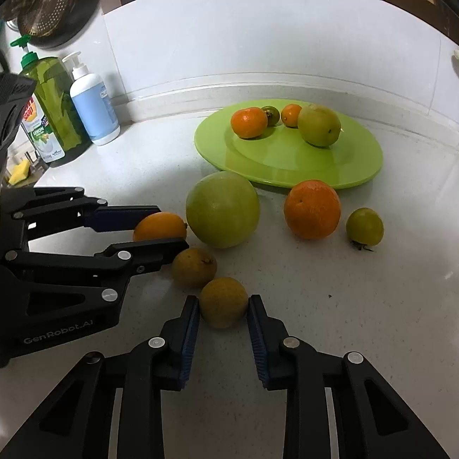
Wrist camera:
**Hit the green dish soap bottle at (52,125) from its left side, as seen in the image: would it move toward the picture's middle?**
yes

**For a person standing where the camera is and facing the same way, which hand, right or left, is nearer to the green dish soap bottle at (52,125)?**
left

